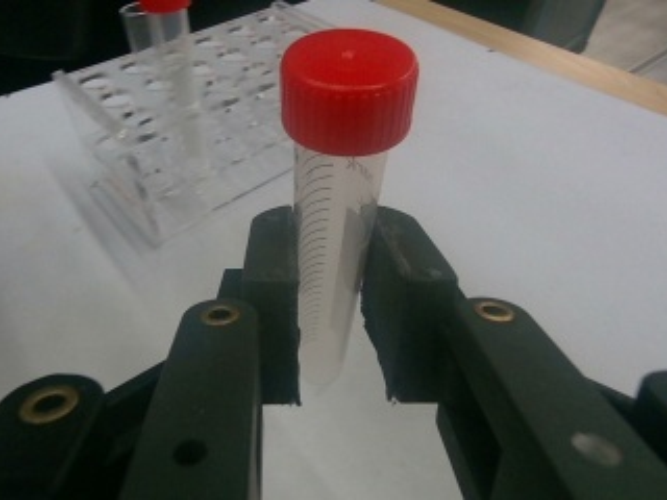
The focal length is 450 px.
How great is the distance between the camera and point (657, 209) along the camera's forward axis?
11.41 inches

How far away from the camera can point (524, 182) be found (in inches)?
11.86

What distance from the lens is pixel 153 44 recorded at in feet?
0.635

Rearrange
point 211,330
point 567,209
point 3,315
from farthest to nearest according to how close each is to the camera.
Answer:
point 567,209, point 3,315, point 211,330

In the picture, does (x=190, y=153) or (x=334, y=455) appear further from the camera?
(x=190, y=153)

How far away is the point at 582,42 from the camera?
181.6 centimetres

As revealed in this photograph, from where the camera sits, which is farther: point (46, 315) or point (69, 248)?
point (69, 248)

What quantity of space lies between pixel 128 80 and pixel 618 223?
0.287 m

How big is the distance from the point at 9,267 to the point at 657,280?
13.60 inches

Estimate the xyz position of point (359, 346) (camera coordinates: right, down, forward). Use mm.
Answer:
(12, 45, 213)

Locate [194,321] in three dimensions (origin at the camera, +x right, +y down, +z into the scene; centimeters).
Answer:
(-2.1, 1.1, 6.6)

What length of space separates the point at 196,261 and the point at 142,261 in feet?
0.097

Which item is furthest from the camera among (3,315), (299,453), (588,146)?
(588,146)

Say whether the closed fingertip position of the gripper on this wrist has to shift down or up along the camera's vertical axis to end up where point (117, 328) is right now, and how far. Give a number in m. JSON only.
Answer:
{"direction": "down", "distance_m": 0.031}

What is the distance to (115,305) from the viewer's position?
0.717ft

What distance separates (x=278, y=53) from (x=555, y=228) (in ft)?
0.625

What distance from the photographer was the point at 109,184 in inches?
10.06

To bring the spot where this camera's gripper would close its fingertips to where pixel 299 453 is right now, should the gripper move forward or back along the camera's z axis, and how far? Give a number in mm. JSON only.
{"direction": "forward", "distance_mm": 66}

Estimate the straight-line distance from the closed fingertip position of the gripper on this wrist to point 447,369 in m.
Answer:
0.042

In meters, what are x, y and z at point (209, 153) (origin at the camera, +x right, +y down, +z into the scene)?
(-0.069, -0.054, 0.246)

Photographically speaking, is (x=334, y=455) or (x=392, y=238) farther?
(x=334, y=455)

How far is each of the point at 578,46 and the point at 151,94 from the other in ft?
6.608

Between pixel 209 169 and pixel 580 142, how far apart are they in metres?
0.261

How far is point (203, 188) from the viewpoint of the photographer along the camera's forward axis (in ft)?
0.825

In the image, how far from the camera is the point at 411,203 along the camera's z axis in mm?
282

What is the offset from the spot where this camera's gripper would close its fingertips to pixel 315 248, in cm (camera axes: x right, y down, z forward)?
(-0.3, -0.7, -3.4)

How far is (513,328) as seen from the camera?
0.232ft
